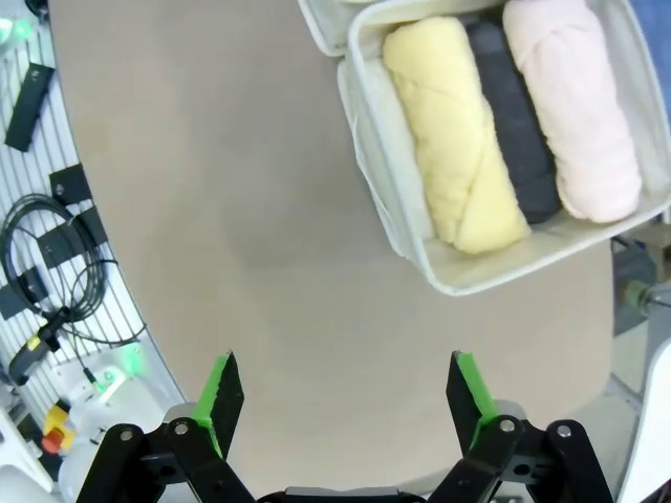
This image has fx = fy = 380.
**Question:** How much larger is the depth of the surface at [253, 182] than that of the full yellow roll at [456, 141], in cm?
**Answer:** 7.7 cm

**Question:** In this picture, how far from the camera is the surface at [136, 354], in cm?
**Answer:** 57.2 cm

**Question:** which one closer to camera, the surface at [622, 172] or the surface at [571, 278]?
**Answer:** The surface at [622, 172]

**Question:** The surface at [608, 423] is it farther from camera than the surface at [358, 483]? Reply YES or NO.
**Answer:** YES

**Question:** Estimate how far from the lens the surface at [71, 151] is. [cm]
**Answer:** 48.6 cm

**Question:** Estimate, in the real 3D scene, the distance from the full yellow roll at [456, 141] to the surface at [253, 182]. [cm]
**Answer:** 20.4 cm

